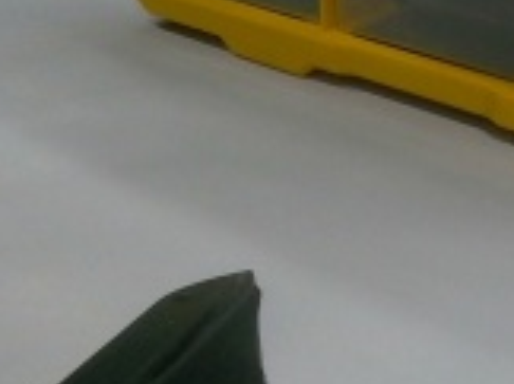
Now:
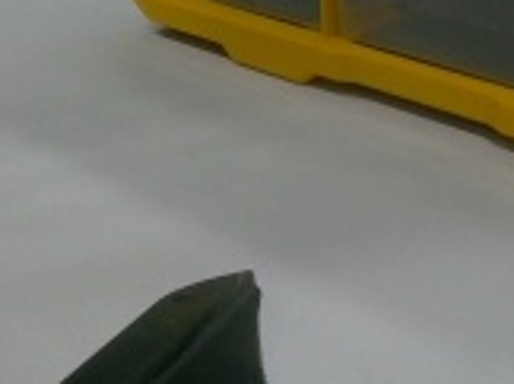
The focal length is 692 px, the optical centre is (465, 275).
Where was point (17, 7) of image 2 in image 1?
[16, 0]
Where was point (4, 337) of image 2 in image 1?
[6, 325]
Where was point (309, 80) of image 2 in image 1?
[308, 73]
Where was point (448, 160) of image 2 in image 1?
[447, 152]
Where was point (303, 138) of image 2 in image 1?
[301, 130]
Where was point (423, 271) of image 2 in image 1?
[421, 261]
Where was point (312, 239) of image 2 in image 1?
[311, 230]
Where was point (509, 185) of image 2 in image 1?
[506, 177]
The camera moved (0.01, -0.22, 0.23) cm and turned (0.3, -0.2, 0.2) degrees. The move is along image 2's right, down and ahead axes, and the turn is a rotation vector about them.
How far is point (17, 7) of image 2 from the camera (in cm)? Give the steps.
Same point in image 1: (16, 0)
Lens distortion: too large to triangulate
Depth by eye ≈ 42.3 cm
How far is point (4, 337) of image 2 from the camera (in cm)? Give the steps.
Same point in image 1: (6, 325)
Lens distortion: small
Without the rotation = (6, 325) rotated by (-0.3, 0.2, -0.2) degrees = (9, 330)
Parallax in y = 330 − 337 = -7 px, too small to triangulate
Depth by eye ≈ 20.5 cm
